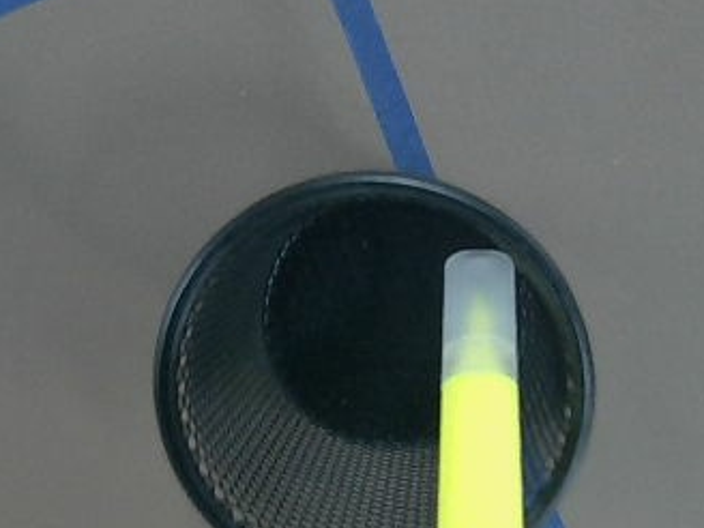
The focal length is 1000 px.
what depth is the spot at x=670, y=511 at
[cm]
33.5 centimeters
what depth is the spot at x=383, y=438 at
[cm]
31.3 centimeters
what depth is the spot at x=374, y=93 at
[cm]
32.9 centimeters
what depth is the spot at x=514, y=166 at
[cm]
32.8 centimeters
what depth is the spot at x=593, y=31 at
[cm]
32.2 centimeters
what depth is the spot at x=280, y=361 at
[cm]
31.6 centimeters
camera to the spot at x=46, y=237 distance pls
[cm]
34.1 centimeters
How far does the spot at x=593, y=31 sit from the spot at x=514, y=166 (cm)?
5.0 centimeters
